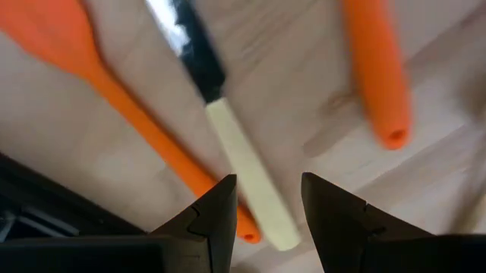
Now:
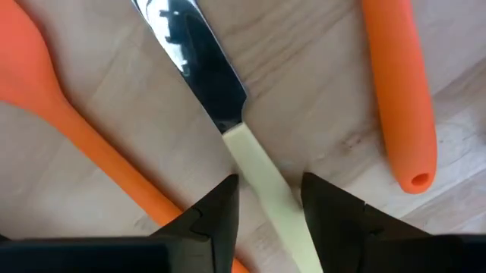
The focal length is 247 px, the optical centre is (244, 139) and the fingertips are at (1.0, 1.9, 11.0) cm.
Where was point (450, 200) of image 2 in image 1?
[430, 156]
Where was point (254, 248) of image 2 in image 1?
[252, 201]
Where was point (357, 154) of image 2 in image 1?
[341, 115]
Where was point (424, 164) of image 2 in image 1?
[400, 121]
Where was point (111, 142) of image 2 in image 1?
[138, 102]
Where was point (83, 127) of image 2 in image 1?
[116, 87]
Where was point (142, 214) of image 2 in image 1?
[162, 167]
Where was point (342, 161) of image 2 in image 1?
[329, 121]
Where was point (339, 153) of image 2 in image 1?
[326, 114]
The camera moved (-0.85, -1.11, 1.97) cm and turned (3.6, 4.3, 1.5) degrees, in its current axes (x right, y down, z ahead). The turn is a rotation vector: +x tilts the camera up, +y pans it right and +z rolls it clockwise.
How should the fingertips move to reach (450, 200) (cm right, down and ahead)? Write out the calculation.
Same point in image 1: (430, 156)
Lens distortion: small
With the camera's turn undone = (430, 156) rotated by (-3.6, -4.3, -1.5) degrees = (404, 166)
Disparity in x = 404 - 450 = -46 px
Pixels from centre = 404 - 244 = 160 px
Depth = (focal length * move right - pixels from centre * move ahead) / disparity = (247 * (-0.85) - 160 * 1.97) / (-46) = (-209.95 - 315.2) / (-46) = -525.15 / (-46) = 11.4 cm
Right of the camera = (x - centre x) * depth / focal length = (450 - 244) * 11.4 / 247 = 9.5 cm
Down from the camera = (y - centre y) * depth / focal length = (200 - 139) * 11.4 / 247 = 2.8 cm
From the fingertips = (right, down, depth) - fingertips = (9.5, 2.8, 11.4) - (1.0, 1.9, 11.0) = (8.5, 0.9, 0.4) cm
Between the fingers? no
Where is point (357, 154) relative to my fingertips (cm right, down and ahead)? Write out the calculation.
Same point in image 1: (341, 115)
Lens distortion: small
With the camera's turn undone = (341, 115) rotated by (-3.6, -4.3, -1.5) degrees = (319, 129)
Disparity in x = 319 - 357 = -38 px
Pixels from centre = 319 - 244 = 75 px
Depth = (focal length * move right - pixels from centre * move ahead) / disparity = (247 * (-0.85) - 75 * 1.97) / (-38) = (-209.95 - 147.75) / (-38) = -357.7 / (-38) = 9.4 cm
Right of the camera = (x - centre x) * depth / focal length = (357 - 244) * 9.4 / 247 = 4.3 cm
Down from the camera = (y - centre y) * depth / focal length = (154 - 139) * 9.4 / 247 = 0.6 cm
From the fingertips = (right, down, depth) - fingertips = (4.3, 0.6, 9.4) - (1.0, 1.9, 11.0) = (3.3, -1.3, -1.6) cm
Between the fingers? maybe
